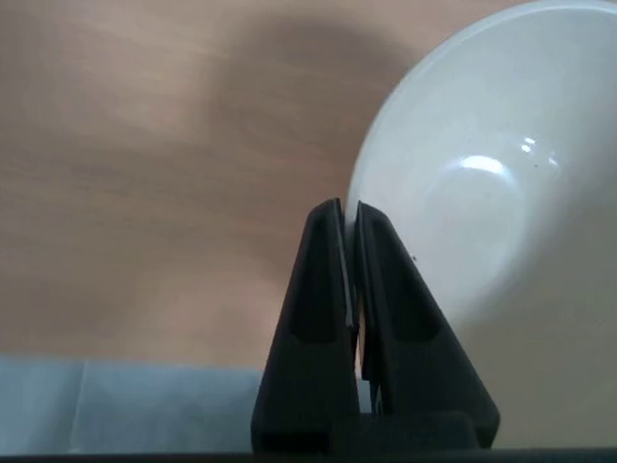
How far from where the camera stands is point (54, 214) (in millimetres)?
188

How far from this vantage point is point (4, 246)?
18.1 centimetres

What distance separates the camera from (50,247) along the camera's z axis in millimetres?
185

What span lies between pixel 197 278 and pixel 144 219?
37 mm

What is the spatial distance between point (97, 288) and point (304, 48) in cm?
16.1

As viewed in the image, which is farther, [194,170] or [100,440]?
[100,440]

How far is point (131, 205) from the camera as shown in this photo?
19.6cm

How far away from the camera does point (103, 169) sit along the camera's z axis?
0.20 meters

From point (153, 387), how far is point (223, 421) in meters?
0.15

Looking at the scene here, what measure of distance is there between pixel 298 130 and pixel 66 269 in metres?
0.13

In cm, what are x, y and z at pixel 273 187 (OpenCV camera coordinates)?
(-1.8, -2.2, 21.2)

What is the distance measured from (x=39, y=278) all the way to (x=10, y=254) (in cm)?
1.6

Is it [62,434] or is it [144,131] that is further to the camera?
[62,434]

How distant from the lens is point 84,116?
0.655ft

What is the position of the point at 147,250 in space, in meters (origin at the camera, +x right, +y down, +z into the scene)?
(-0.074, 0.009, 0.194)

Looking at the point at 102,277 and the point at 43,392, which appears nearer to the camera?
the point at 102,277

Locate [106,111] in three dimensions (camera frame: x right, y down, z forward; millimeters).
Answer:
(-97, -57, 202)

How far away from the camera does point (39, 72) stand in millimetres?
199

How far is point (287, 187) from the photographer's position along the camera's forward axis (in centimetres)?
21.4

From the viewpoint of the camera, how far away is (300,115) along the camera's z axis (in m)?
0.22

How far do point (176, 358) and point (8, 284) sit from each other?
7.7 cm
